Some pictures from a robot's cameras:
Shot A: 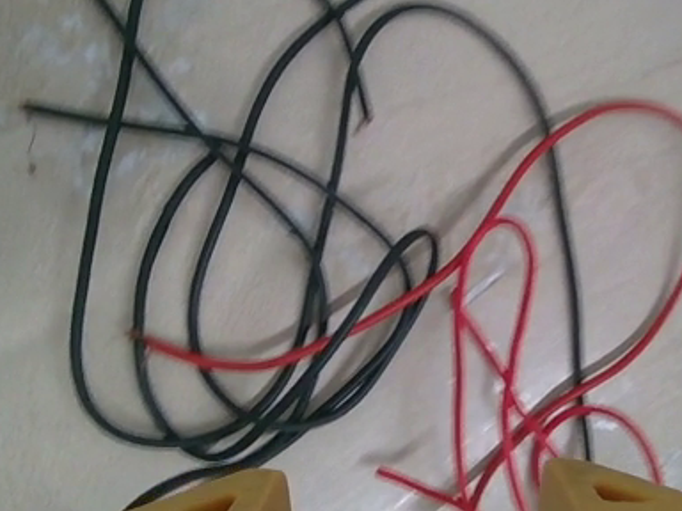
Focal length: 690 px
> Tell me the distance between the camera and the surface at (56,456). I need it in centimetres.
~20.1 centimeters
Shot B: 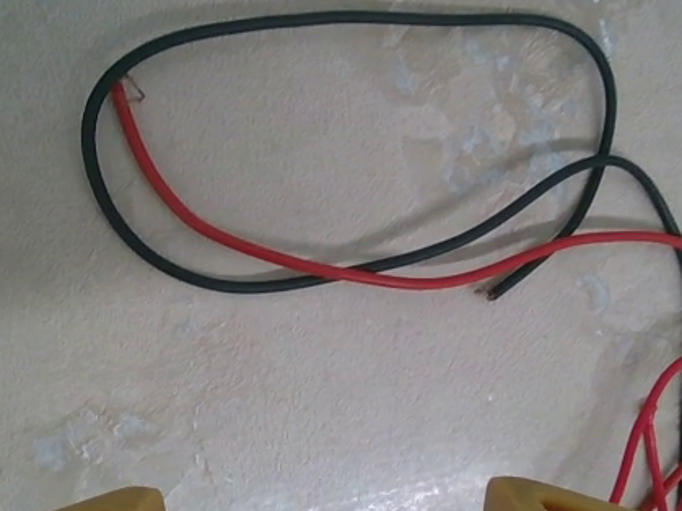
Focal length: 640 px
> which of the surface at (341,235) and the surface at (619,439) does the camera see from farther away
The surface at (619,439)
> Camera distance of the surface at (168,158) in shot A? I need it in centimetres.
~20.9 centimeters
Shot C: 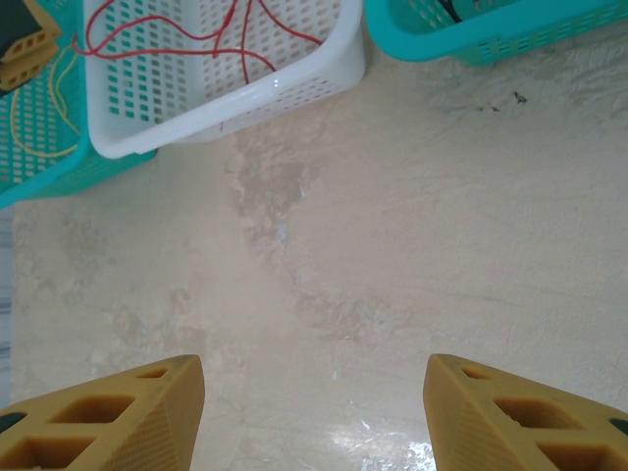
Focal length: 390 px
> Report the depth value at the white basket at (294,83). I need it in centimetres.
~23.7 centimeters
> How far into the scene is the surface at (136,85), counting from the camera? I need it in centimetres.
~37.3 centimeters
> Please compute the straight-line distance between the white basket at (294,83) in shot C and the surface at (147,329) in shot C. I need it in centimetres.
~34.3 centimeters
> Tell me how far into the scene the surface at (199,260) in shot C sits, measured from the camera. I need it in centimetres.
~41.0 centimeters
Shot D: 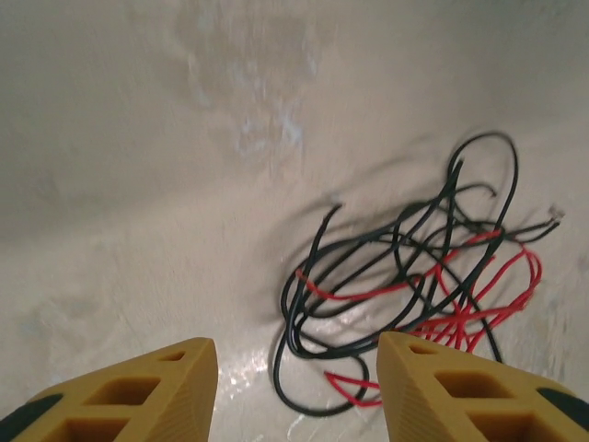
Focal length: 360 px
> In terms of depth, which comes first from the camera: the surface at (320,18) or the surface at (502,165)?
The surface at (320,18)
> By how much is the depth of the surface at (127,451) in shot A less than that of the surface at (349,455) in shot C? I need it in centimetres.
10.7 centimeters
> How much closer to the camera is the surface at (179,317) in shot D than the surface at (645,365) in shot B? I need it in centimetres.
2.7 centimeters
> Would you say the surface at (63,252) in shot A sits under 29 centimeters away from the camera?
Yes
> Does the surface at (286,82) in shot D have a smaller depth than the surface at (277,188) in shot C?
Yes
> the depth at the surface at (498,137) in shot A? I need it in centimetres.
~23.3 centimeters
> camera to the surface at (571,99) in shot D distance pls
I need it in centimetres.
~31.5 centimeters
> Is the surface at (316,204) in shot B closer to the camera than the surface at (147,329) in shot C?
Yes
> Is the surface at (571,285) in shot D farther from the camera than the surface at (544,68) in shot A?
Yes
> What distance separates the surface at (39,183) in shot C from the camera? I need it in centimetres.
~39.0 centimeters
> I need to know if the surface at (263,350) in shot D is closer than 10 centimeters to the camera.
No
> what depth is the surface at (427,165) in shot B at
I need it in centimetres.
~18.1 centimeters
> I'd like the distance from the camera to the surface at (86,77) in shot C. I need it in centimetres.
~34.9 centimeters
